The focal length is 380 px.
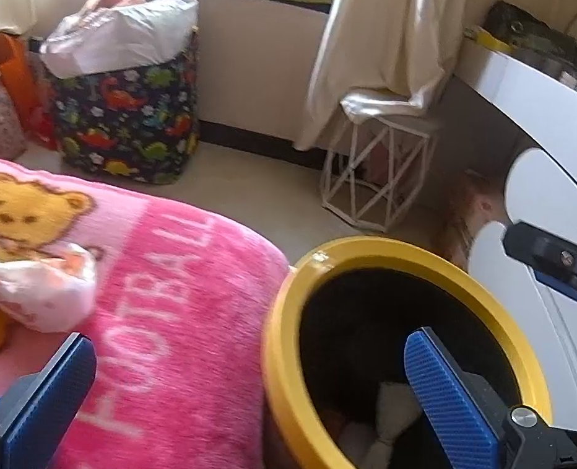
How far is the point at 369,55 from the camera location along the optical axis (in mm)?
1186

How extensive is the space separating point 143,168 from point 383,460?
1124mm

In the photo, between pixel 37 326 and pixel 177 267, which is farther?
pixel 177 267

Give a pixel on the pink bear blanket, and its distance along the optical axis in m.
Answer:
(147, 336), 0.266 m

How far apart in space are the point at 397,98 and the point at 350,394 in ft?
3.413

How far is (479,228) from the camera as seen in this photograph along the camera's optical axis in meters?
1.051

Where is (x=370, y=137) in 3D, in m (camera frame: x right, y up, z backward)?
(0.299, 0.344, -1.321)

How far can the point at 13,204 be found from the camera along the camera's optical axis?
0.310 meters

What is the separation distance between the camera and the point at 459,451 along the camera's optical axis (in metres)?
0.076

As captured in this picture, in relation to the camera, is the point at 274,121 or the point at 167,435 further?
the point at 274,121

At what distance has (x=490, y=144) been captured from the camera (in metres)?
1.357

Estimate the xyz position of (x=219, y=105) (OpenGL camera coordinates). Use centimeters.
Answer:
(-27.3, 52.9, -147.5)

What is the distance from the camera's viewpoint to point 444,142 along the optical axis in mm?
1357

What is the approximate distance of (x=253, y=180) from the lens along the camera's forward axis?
144.9cm

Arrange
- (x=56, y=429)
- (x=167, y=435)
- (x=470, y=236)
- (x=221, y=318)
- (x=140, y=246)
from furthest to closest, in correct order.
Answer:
(x=470, y=236), (x=140, y=246), (x=221, y=318), (x=167, y=435), (x=56, y=429)

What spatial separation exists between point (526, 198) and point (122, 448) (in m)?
0.832

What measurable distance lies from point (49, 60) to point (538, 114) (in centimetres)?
130.9

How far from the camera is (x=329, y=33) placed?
1123mm
